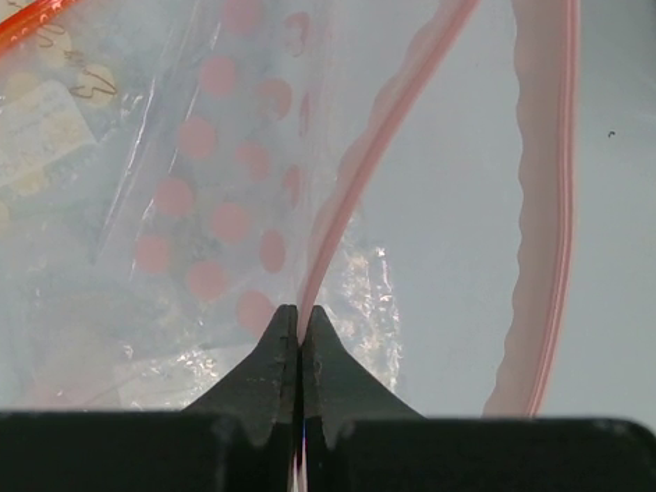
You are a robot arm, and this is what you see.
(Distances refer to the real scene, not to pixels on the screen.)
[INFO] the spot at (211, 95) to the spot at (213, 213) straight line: 79 mm.
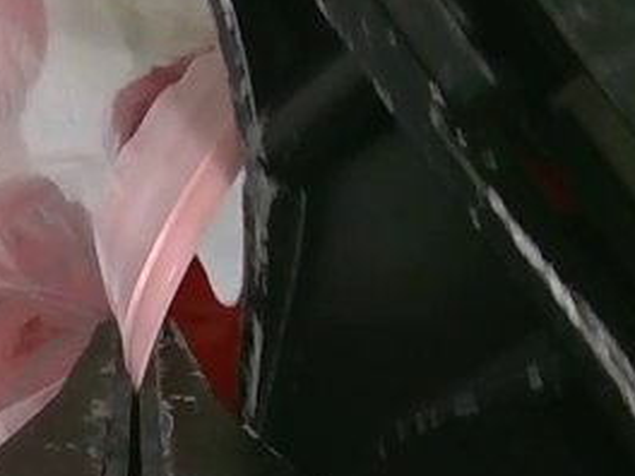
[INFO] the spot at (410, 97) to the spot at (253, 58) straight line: 21 mm.
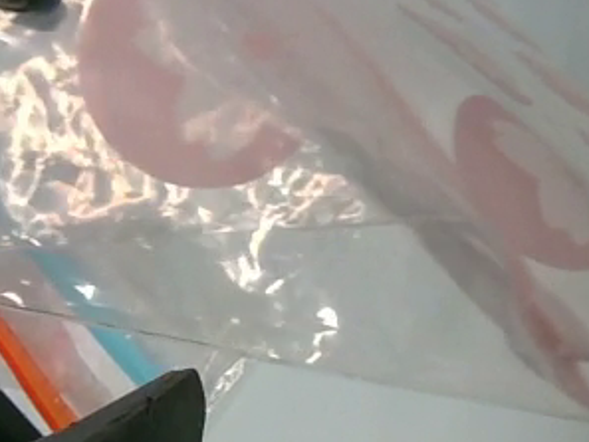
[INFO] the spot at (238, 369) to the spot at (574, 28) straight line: 248 mm.
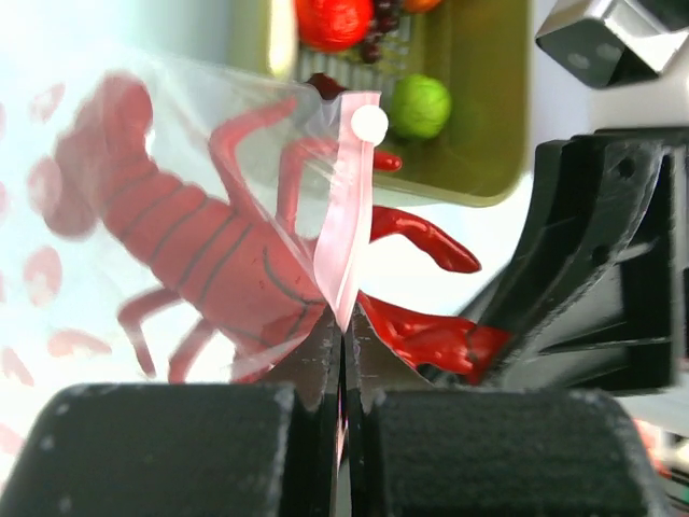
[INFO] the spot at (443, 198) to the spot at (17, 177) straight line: 330 mm.
